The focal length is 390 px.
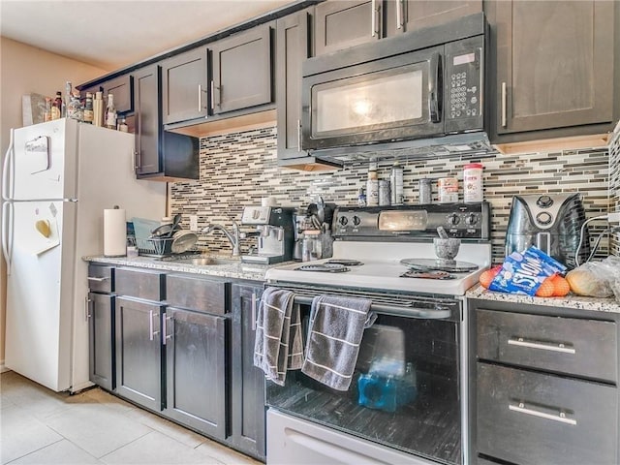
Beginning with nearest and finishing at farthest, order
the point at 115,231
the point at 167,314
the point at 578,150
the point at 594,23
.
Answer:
1. the point at 594,23
2. the point at 578,150
3. the point at 167,314
4. the point at 115,231

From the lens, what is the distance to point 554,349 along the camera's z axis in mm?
1128

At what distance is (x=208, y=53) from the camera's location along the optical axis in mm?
2301

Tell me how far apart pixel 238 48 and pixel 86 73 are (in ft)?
5.83

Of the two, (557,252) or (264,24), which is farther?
(264,24)

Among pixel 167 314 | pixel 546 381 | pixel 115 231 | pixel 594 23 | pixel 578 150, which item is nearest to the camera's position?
pixel 546 381

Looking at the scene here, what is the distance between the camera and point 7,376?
2.74 m

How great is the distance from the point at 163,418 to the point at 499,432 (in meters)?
1.74

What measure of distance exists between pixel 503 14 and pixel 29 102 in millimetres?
3082

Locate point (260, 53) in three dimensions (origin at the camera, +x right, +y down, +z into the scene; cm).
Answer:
(-27, -96, 210)

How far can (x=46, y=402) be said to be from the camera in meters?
2.36

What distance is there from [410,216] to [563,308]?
0.85 metres

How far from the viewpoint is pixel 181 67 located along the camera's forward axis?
8.00ft

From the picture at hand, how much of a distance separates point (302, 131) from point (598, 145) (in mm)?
1240

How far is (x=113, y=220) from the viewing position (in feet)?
8.17

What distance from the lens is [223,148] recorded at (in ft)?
9.01

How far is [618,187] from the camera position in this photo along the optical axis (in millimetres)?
1359

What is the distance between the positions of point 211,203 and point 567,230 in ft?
7.13

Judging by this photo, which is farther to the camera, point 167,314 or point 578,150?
point 167,314

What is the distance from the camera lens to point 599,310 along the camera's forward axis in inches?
42.4

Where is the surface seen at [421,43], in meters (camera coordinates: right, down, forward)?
(0.44, -0.74, 1.53)

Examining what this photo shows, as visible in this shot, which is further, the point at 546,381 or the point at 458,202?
the point at 458,202

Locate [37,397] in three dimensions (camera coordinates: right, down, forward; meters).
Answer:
(-1.69, 1.03, 2.42)
